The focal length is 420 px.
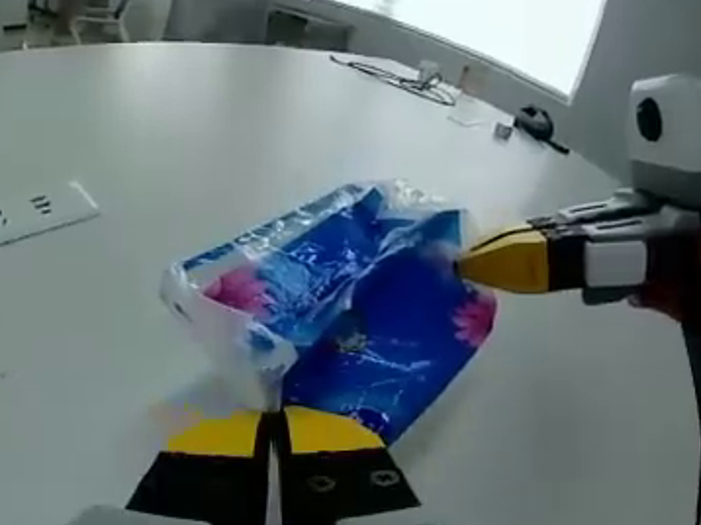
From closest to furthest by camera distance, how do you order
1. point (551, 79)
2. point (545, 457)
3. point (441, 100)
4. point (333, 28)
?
point (545, 457) → point (441, 100) → point (551, 79) → point (333, 28)

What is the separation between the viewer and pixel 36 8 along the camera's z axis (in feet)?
10.521

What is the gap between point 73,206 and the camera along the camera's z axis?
0.261 meters

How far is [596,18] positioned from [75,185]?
222.3cm

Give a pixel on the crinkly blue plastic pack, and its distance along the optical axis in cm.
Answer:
(337, 300), 15.1 cm

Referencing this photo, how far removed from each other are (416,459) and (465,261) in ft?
0.353

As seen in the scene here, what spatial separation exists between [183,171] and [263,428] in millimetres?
314

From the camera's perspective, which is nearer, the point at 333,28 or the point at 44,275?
the point at 44,275

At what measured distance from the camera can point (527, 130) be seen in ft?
4.226

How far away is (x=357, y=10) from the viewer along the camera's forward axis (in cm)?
213.3

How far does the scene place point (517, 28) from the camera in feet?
5.787

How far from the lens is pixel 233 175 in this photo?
0.380m

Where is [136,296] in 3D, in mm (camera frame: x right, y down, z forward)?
(-127, 23, 223)

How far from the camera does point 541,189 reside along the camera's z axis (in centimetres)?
73.7

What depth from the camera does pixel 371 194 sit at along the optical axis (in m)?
0.217

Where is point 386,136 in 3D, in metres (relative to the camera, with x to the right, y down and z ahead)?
(0.063, -0.202, 0.645)

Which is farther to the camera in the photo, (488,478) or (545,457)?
(545,457)

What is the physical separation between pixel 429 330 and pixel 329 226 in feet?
0.208
